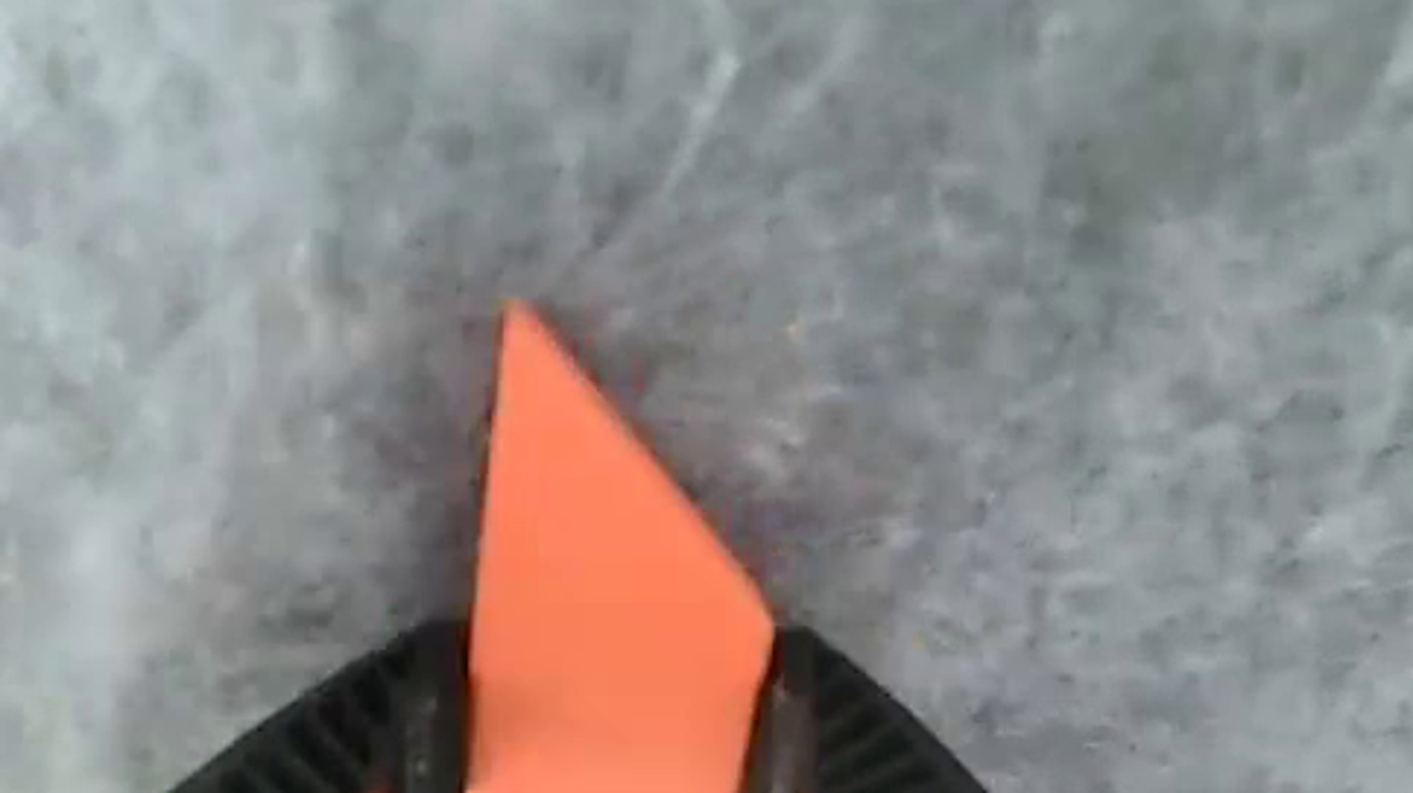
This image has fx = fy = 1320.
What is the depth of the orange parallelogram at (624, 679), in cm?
11.4
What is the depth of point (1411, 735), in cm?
12.7
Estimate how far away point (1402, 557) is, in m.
0.120
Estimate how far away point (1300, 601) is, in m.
0.121
